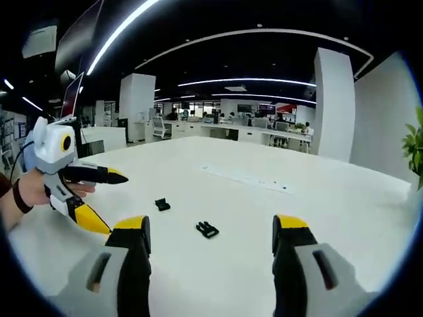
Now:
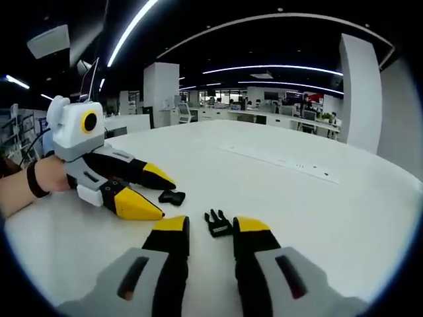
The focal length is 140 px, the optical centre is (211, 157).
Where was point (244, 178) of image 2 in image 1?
[215, 196]
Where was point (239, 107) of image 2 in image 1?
[212, 121]
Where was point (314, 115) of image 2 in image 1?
[286, 125]
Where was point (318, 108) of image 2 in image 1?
[291, 118]
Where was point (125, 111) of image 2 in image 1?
[100, 122]
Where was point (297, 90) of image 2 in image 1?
[270, 101]
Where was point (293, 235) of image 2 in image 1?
[252, 238]
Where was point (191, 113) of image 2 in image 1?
[165, 127]
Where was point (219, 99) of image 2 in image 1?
[193, 111]
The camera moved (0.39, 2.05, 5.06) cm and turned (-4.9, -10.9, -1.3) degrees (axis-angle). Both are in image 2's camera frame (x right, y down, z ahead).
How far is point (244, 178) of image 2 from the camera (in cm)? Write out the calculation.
In image 1: (215, 196)
Lens distortion: small
Without the rotation = (215, 196) rotated by (4.9, 10.9, 1.3) degrees = (241, 184)
Disparity in y = 184 - 178 = 6 px, too small to triangulate
Estimated depth ≈ 20.6 cm
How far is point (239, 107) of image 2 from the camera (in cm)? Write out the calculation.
In image 1: (212, 121)
Lens distortion: small
Without the rotation = (212, 121) rotated by (4.9, 10.9, 1.3) degrees = (240, 107)
Disparity in x = 240 - 239 = 1 px, too small to triangulate
Estimated depth ≈ 270.2 cm
